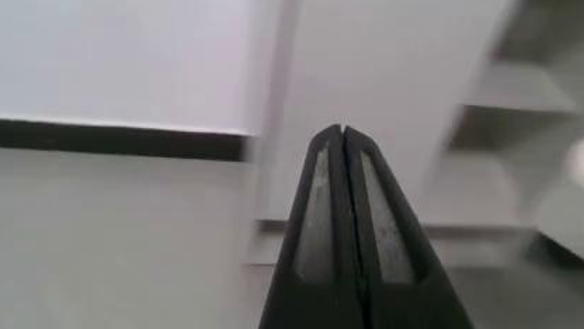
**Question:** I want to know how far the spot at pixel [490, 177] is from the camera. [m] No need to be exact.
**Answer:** 0.90

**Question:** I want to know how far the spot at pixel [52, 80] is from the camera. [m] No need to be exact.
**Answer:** 0.85

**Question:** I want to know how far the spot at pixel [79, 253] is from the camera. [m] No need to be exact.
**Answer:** 0.82

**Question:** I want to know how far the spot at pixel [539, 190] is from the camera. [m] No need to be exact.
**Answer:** 0.83

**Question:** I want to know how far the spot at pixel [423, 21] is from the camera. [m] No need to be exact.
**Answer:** 0.53

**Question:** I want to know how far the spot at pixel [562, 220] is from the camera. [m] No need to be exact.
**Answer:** 0.80

